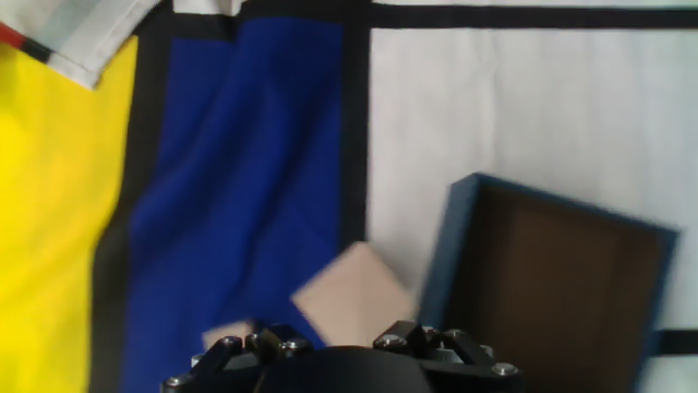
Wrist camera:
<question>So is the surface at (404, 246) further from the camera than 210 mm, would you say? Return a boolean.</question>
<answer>True</answer>
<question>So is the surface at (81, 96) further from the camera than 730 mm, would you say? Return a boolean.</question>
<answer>False</answer>
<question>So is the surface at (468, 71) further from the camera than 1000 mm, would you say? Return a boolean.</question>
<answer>False</answer>
